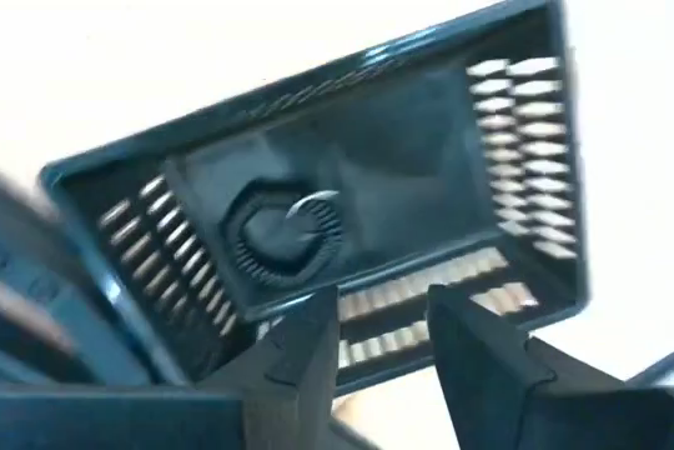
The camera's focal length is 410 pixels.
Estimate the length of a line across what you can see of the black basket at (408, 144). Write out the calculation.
True span ≈ 15.3 cm
Opposite edges: (115, 304), (574, 146)
Span in the image = sqrt((574 - 115)^2 + (304 - 146)^2) = 485 px
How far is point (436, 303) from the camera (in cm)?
9.7
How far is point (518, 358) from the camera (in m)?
0.066
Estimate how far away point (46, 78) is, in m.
0.148
